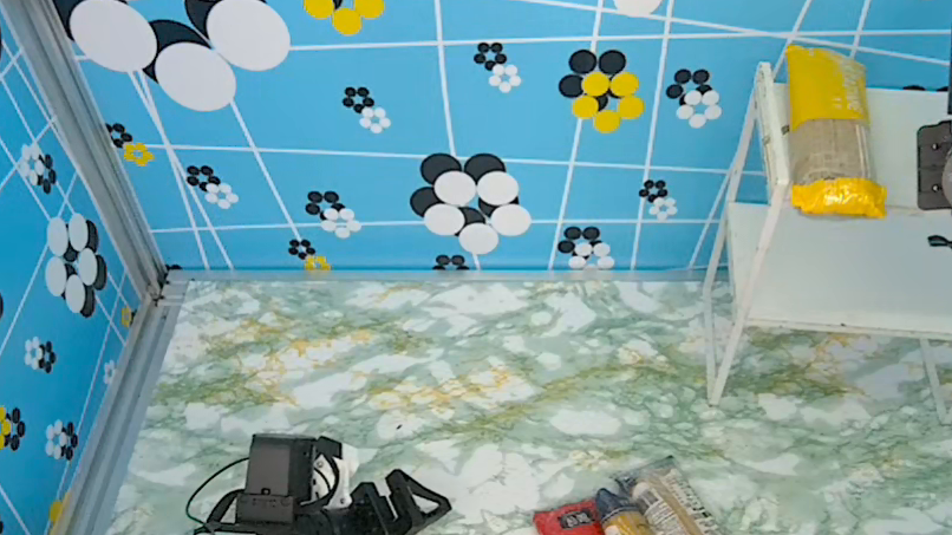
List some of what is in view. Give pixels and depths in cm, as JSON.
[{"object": "yellow spaghetti bag", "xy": [832, 171], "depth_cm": 80.0}, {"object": "white two-tier shelf", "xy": [858, 279], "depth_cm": 104.3}]
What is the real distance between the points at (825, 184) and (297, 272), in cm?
77.7
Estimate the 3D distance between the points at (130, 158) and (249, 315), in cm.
25.1
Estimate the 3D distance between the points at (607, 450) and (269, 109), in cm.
58.5
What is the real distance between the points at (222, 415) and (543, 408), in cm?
40.2
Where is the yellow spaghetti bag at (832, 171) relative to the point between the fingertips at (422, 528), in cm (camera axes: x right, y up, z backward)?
39.0, 35.3, 12.7
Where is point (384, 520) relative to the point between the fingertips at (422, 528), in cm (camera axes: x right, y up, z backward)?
-2.6, 2.7, 9.4
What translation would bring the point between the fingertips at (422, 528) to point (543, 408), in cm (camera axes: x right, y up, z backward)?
13.5, 11.8, -16.2
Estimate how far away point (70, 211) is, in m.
1.069
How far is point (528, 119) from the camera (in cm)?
108.6
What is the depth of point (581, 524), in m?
0.946
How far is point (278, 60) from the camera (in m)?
1.017
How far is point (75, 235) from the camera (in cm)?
107.3
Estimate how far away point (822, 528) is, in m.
0.980
